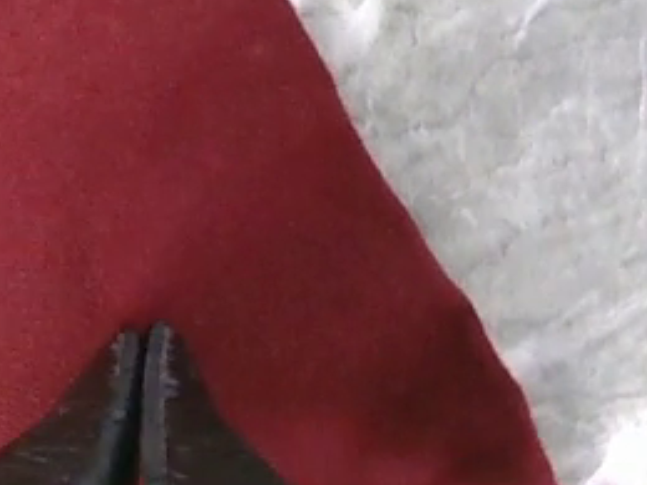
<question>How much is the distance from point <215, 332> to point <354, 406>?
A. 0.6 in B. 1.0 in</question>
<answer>B. 1.0 in</answer>
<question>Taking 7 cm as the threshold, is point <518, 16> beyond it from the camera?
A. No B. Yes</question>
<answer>B. Yes</answer>
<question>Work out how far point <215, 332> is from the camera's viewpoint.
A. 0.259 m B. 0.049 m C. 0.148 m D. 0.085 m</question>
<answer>C. 0.148 m</answer>
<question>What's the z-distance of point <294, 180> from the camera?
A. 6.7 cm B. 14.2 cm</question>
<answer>B. 14.2 cm</answer>
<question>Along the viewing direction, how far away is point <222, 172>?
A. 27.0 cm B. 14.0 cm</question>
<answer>B. 14.0 cm</answer>
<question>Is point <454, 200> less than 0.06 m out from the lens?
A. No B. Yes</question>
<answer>A. No</answer>
